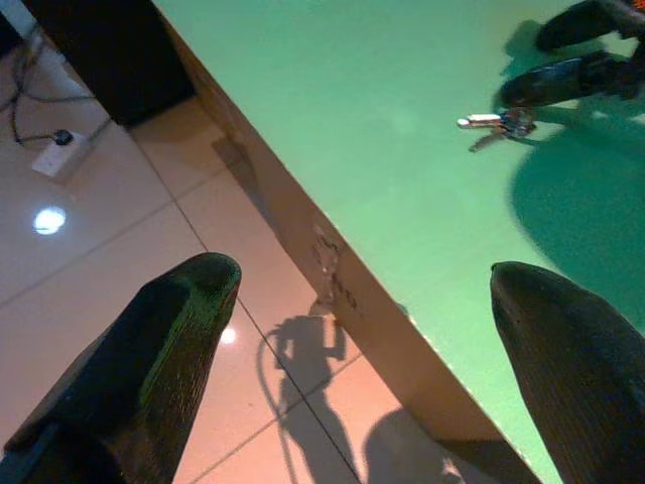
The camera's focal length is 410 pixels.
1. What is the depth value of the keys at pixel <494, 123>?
About 282 millimetres.
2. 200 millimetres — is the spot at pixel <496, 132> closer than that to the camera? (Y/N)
N.
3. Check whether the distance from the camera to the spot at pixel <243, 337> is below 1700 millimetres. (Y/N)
Y.
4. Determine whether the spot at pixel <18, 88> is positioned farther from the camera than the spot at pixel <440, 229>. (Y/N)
Y.
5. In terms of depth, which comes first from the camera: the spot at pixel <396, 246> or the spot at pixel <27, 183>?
The spot at pixel <396, 246>.
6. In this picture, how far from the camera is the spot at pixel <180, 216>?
About 875 millimetres.
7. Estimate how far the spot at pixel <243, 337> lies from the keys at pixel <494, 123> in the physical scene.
About 617 millimetres.
